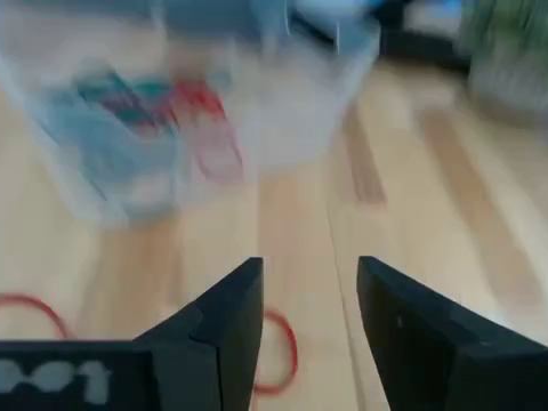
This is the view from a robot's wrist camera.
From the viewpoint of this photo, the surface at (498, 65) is 32 centimeters away.
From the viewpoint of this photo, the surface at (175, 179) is 23 centimeters away.
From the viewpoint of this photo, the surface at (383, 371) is 9 centimeters away.
